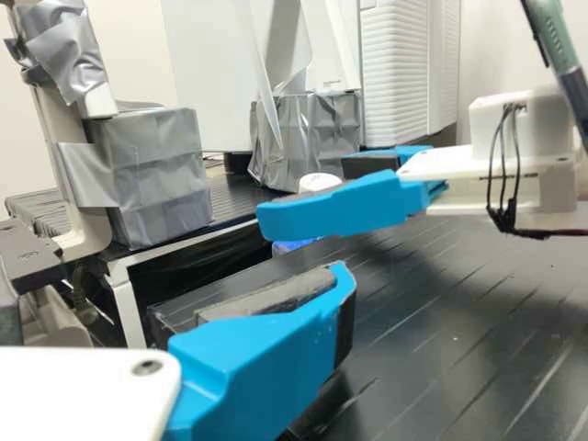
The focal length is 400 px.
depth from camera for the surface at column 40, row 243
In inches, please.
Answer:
12.1 in
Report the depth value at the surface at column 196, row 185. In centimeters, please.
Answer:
37.1 cm
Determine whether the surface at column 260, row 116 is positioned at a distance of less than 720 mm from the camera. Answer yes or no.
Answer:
yes
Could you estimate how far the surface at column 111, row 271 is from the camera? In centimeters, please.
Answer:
33.7 cm
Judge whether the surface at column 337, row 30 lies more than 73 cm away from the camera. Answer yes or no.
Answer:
no
